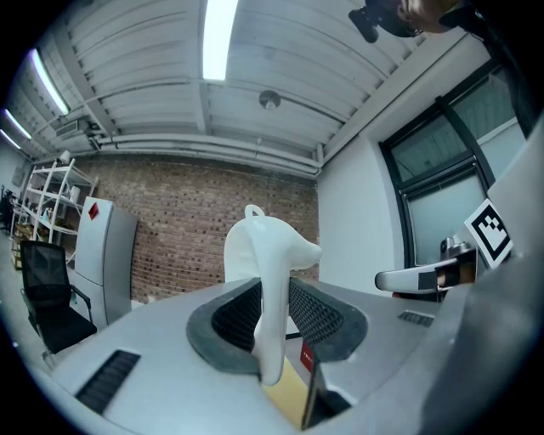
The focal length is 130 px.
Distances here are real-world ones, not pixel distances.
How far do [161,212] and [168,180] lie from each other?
1.500 feet

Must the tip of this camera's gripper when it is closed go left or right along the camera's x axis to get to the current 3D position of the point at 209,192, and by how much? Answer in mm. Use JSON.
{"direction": "left", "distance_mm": 871}

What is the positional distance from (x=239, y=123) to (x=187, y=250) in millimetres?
1754

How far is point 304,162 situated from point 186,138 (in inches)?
61.34

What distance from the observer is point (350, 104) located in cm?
107.6

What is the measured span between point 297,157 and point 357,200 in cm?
92.6

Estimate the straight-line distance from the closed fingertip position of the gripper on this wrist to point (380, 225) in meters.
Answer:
1.308

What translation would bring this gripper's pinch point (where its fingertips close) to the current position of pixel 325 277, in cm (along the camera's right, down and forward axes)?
(68.5, 80.5, 149.6)

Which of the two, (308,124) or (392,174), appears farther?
(308,124)

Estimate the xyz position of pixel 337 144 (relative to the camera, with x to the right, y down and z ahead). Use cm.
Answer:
(84.0, -95.7, 151.2)

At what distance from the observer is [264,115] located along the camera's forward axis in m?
1.360

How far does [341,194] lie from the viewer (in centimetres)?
156.3

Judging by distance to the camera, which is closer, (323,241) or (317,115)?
(317,115)

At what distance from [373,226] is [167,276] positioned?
91.52 inches

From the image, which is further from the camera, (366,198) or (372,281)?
(366,198)

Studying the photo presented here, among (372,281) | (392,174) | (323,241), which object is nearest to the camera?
(372,281)

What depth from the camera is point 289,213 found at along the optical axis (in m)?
1.856

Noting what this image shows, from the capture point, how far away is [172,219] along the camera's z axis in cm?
135.1

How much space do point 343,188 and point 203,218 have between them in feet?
5.967

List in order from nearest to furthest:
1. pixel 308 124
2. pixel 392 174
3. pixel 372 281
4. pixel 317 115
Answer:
pixel 372 281
pixel 392 174
pixel 317 115
pixel 308 124

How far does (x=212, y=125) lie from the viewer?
4.820ft

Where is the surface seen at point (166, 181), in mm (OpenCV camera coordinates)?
(-1480, -465, 1413)

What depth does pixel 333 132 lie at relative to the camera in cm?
152.6

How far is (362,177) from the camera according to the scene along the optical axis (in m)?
1.247

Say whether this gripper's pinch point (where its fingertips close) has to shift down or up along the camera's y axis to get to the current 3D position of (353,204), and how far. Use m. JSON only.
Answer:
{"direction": "up", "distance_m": 0.182}

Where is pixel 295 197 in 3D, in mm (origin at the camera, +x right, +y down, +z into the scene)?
(317, -277, 1956)

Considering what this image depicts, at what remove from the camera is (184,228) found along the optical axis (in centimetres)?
138.0
